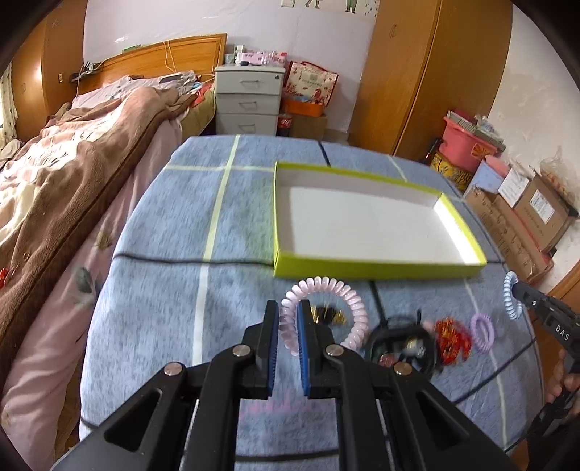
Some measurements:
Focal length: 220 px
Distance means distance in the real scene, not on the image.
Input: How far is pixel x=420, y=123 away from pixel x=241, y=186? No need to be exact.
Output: The distance is about 1.07 m.
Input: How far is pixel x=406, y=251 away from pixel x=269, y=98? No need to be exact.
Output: The distance is about 1.22 m.
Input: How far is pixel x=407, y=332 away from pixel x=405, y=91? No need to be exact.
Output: The distance is about 1.18 m.
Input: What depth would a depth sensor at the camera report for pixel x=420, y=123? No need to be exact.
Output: I'd estimate 0.84 m.
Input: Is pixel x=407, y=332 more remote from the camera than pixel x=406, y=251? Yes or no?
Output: no
